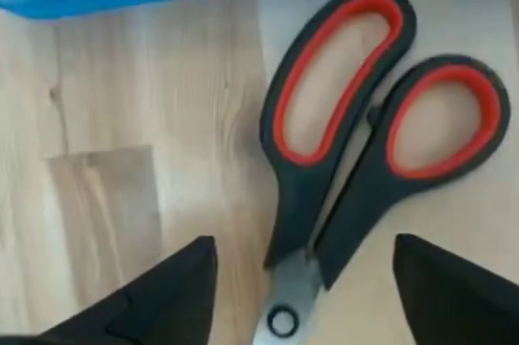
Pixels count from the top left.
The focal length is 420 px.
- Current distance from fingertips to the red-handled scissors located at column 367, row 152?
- Around 5.1 centimeters.
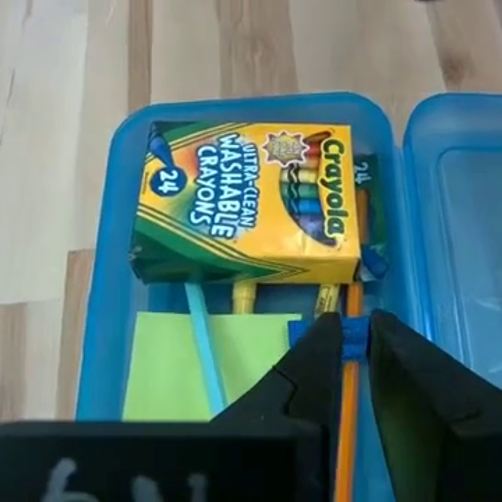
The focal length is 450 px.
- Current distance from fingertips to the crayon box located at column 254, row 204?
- Around 9.8 centimeters.
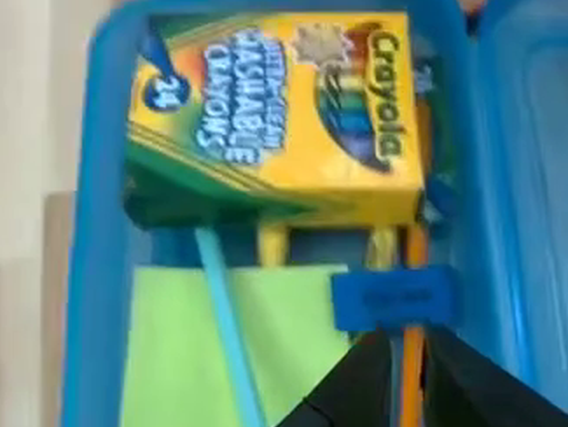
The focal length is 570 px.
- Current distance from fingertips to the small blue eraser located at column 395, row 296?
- Around 8.4 centimeters.
